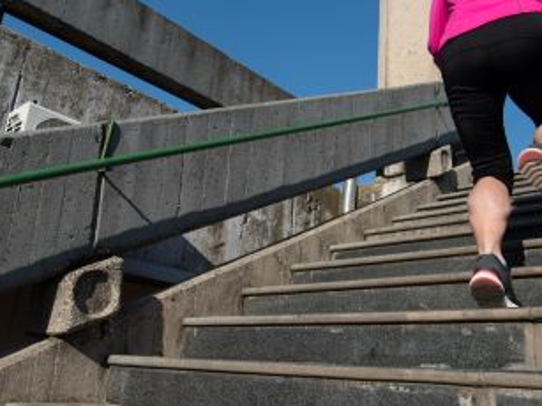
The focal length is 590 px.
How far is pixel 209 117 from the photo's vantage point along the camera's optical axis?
391 centimetres

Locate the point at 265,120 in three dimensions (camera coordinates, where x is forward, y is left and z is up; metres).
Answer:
(4.33, 0.03, 0.60)

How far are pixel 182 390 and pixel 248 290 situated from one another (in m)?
1.20

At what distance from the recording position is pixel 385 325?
255 cm

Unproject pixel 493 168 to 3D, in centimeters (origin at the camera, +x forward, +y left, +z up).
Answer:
(272, -104, 16)

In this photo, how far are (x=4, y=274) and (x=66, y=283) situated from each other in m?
0.29

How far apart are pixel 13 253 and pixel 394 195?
3599 mm

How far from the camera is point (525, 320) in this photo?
218cm

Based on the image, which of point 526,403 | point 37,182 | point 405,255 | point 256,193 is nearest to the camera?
point 526,403

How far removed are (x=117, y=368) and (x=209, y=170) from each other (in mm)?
1444

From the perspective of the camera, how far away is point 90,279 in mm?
3043

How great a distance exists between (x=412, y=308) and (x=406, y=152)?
10.5ft

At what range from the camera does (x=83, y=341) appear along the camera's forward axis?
2985 mm

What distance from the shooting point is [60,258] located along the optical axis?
9.99 feet

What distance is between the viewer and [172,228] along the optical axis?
11.9ft

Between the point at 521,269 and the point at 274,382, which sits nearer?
the point at 274,382

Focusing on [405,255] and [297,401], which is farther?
[405,255]

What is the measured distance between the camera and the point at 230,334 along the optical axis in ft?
10.2

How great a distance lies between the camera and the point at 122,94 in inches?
205

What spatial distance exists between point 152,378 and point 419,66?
7563 mm

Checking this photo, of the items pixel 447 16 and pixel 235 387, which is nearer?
pixel 235 387

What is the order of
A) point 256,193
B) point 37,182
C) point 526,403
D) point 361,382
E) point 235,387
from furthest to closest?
point 256,193 → point 37,182 → point 235,387 → point 361,382 → point 526,403

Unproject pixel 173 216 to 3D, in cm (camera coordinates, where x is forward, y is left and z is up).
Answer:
(364, 59, -8)
